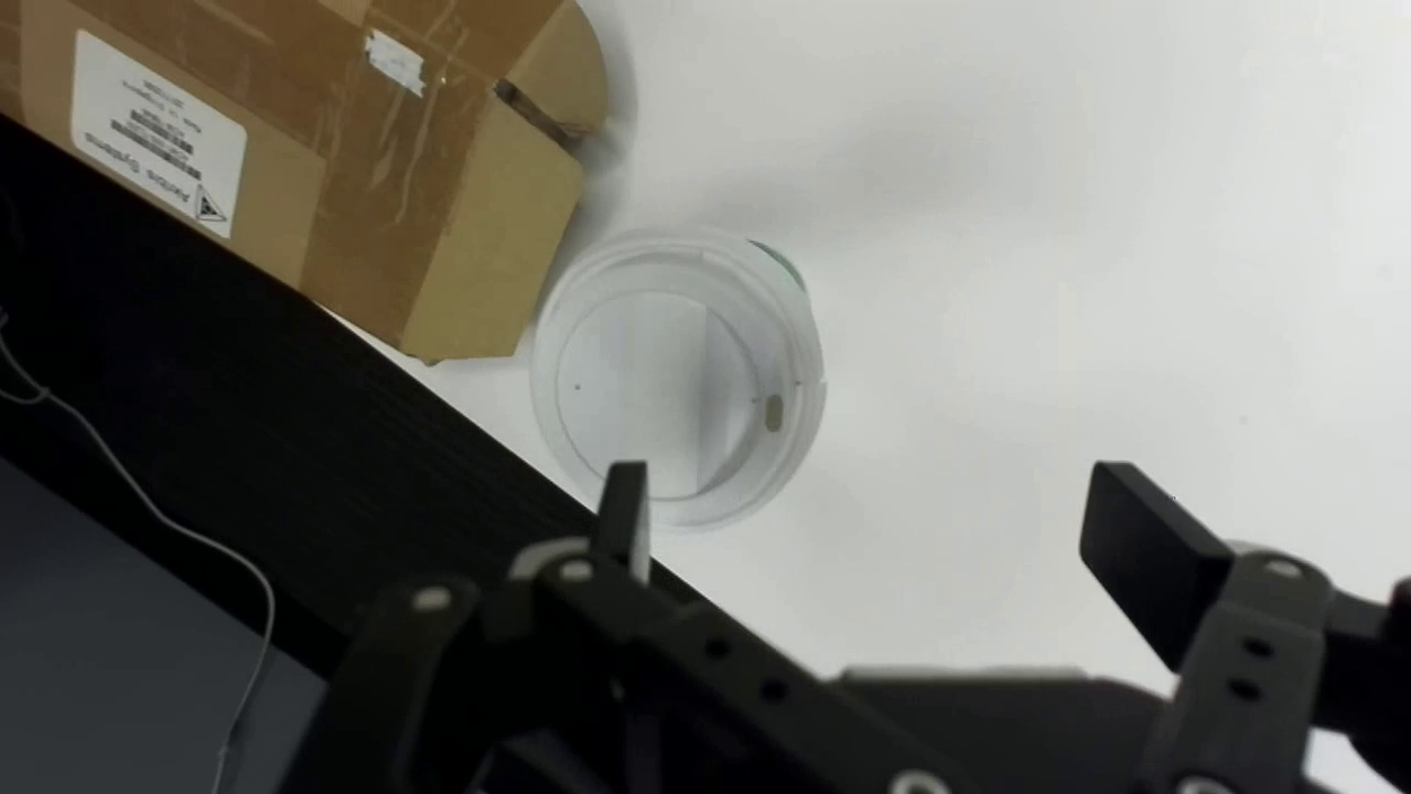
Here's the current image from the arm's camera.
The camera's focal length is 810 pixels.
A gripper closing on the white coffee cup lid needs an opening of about 3 inches.
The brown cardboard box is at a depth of 11 inches.
